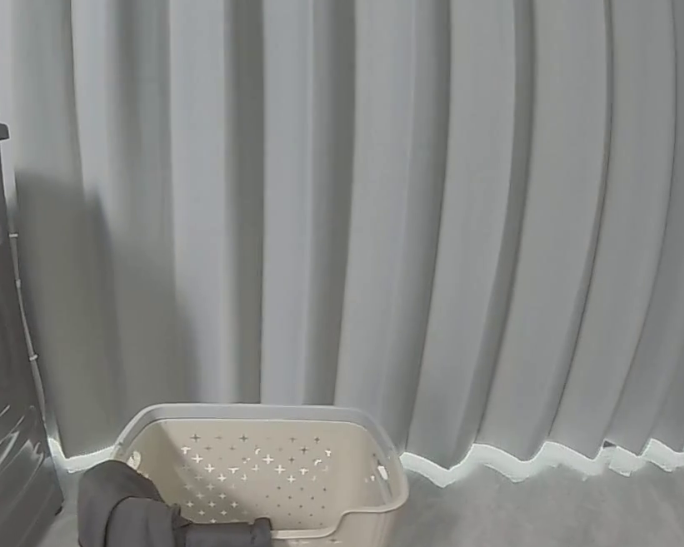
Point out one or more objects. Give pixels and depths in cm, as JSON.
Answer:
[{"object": "basket", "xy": [312, 491], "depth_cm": 68.1}]

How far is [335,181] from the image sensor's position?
935 millimetres

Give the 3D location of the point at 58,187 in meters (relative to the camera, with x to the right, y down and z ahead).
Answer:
(-0.618, -0.224, 0.857)

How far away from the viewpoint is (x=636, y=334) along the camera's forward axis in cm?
107.1

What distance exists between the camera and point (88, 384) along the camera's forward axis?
3.084 feet

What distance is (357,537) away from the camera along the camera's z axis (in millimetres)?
442

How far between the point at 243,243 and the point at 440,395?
1.981 ft

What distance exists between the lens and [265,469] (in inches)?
26.16

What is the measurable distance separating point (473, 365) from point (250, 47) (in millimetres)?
852

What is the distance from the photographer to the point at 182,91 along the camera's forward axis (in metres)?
0.888

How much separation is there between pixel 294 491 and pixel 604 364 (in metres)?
0.922

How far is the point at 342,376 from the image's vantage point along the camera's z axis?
104.3cm

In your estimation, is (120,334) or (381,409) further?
(381,409)

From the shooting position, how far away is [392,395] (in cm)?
102.6

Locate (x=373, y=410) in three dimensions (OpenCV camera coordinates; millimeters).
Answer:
(83, 324, 1023)

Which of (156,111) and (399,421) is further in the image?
(399,421)

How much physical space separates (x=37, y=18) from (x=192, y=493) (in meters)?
1.051
